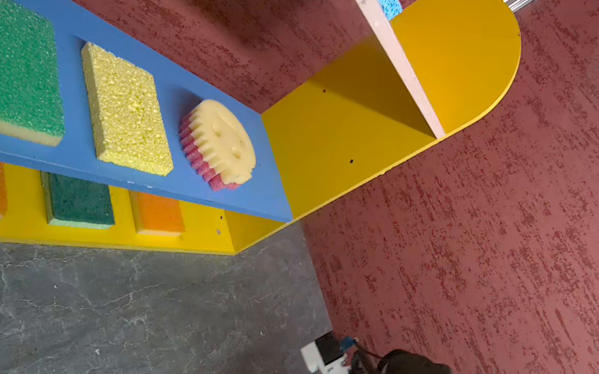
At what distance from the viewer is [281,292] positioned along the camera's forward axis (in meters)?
0.75

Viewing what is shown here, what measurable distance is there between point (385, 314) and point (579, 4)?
748 mm

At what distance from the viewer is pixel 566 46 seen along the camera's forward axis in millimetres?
778

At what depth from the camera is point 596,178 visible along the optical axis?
70.8cm

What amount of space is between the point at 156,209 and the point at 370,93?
0.36 m

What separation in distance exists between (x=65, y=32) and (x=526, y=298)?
2.796 ft

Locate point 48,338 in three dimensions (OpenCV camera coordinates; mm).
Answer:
(-254, 144, 366)

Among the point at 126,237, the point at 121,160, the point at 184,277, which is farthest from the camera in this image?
the point at 184,277

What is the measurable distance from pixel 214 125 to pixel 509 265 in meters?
0.66

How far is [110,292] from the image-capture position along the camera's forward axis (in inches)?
17.38

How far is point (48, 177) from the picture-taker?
0.42 meters

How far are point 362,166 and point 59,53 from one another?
1.287ft

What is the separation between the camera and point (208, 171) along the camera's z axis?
1.462 feet

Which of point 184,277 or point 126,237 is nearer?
point 126,237

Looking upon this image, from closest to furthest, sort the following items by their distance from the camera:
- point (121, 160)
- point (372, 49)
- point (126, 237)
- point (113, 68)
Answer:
point (121, 160) < point (113, 68) < point (126, 237) < point (372, 49)

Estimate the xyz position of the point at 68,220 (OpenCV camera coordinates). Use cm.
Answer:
(-25.8, 3.6, 41.0)

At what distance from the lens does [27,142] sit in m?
0.29

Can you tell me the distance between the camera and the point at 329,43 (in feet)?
2.54

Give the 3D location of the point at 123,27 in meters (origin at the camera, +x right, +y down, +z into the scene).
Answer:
(-0.279, -0.235, 0.598)

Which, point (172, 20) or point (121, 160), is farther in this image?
point (172, 20)

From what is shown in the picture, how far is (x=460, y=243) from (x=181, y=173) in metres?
0.64

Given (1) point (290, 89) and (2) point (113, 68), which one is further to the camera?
(1) point (290, 89)

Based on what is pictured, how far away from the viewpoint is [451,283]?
803 mm
